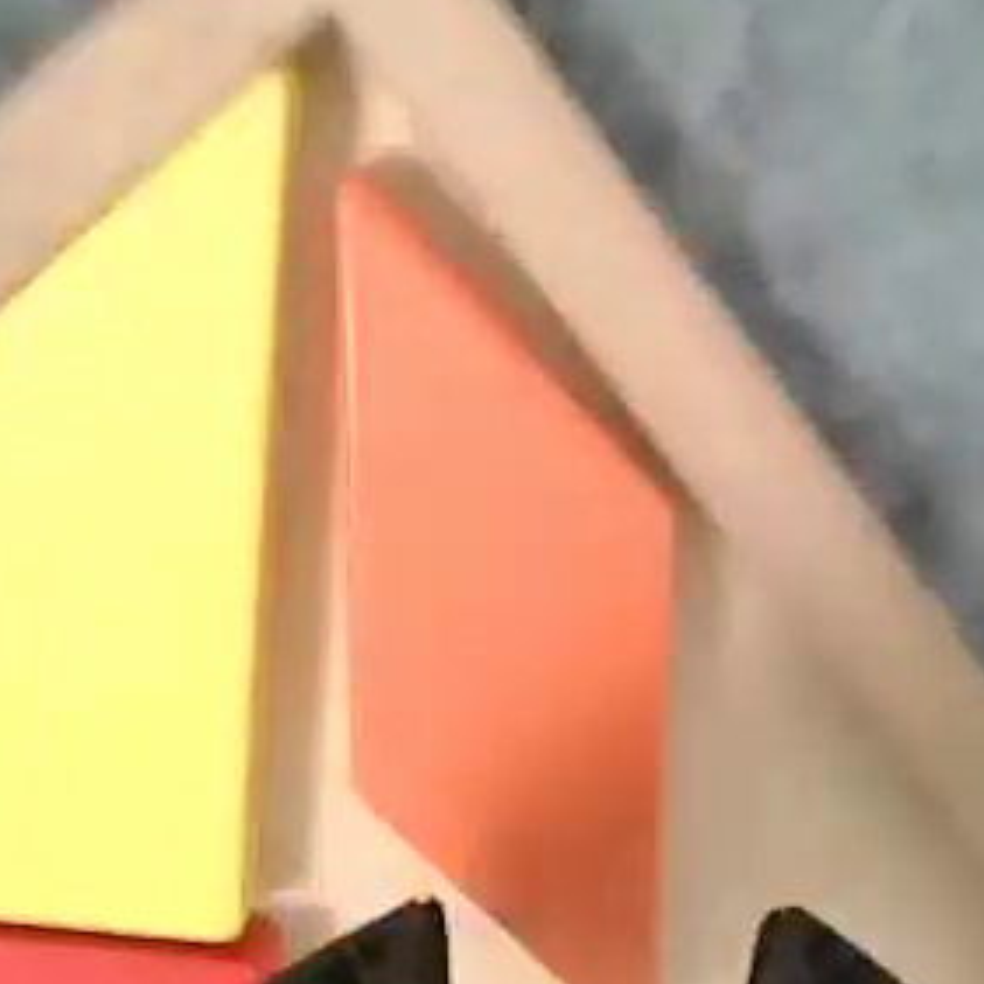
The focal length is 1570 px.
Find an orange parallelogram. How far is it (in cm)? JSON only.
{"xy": [506, 604], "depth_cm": 12.5}
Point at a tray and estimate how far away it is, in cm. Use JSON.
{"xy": [964, 747], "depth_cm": 13.3}
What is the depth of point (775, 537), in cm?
12.5
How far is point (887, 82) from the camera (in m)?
0.12
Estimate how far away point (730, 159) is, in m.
0.12
